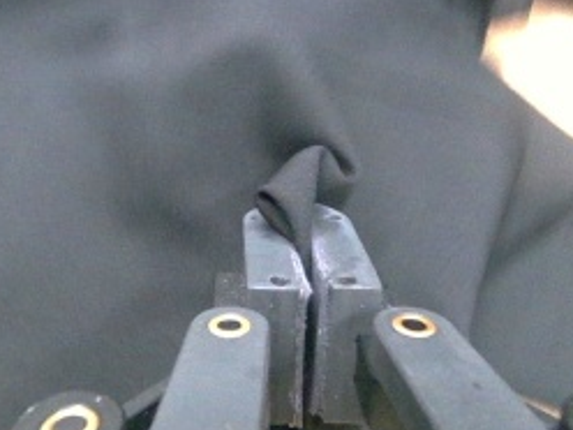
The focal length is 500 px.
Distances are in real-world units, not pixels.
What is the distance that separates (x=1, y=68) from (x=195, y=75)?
0.288 feet

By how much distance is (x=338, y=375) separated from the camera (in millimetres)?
92

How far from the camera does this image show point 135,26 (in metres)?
0.215

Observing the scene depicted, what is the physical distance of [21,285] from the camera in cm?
18.0

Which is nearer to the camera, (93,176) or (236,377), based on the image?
(236,377)

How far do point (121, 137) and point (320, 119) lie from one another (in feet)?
0.259

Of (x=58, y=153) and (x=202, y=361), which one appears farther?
(x=58, y=153)

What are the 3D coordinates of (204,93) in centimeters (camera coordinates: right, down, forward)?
(-3.2, -4.8, 19.5)

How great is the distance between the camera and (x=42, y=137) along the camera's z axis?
0.646 ft

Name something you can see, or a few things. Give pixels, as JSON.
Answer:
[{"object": "cloth", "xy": [306, 186]}]

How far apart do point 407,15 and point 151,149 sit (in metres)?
0.134

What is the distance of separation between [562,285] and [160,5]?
0.209 metres

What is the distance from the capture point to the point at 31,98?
203mm

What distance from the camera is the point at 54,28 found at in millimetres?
213

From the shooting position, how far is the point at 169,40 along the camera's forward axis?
0.679 feet

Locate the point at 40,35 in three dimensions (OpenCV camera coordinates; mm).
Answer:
(-109, -79, 212)

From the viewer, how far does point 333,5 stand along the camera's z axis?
0.738 feet
